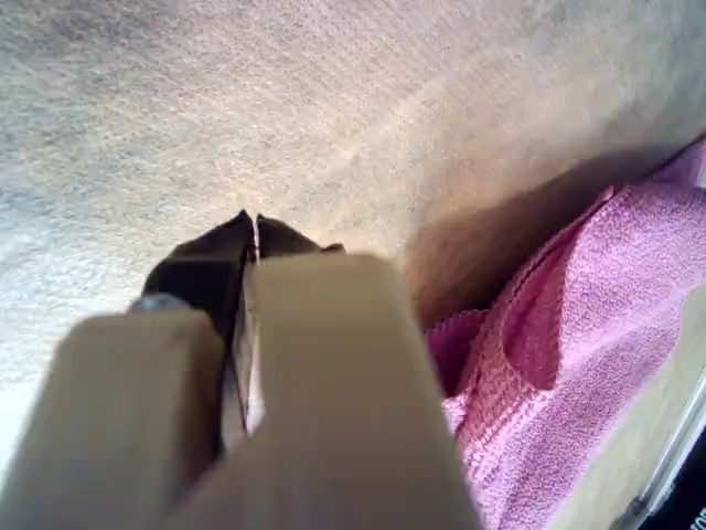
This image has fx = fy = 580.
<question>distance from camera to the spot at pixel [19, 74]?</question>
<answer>Depth: 2.7 in.</answer>
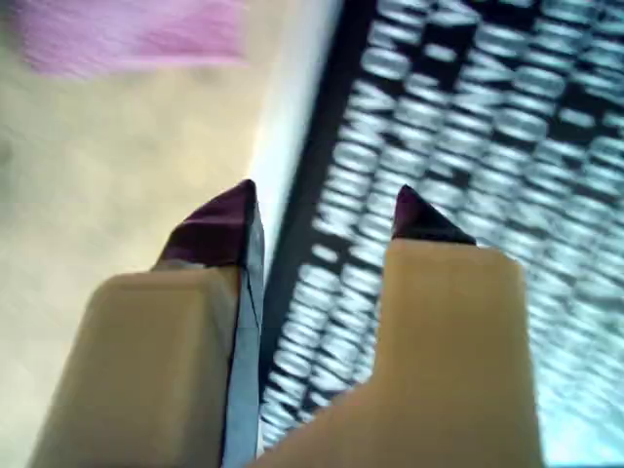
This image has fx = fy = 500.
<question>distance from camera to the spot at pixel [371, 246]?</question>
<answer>Depth: 19.1 in.</answer>
